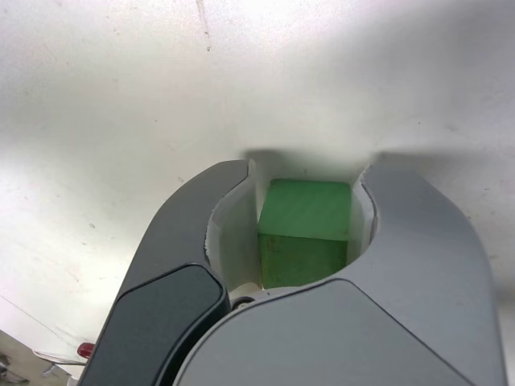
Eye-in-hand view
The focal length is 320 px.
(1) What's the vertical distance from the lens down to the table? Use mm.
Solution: 124
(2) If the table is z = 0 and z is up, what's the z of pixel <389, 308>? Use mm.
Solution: 89
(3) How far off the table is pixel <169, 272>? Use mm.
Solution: 84
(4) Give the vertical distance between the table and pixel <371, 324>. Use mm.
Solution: 93
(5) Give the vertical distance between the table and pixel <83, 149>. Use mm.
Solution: 0
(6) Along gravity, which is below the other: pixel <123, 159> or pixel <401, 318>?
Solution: pixel <123, 159>
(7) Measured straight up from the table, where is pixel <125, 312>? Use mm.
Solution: 96
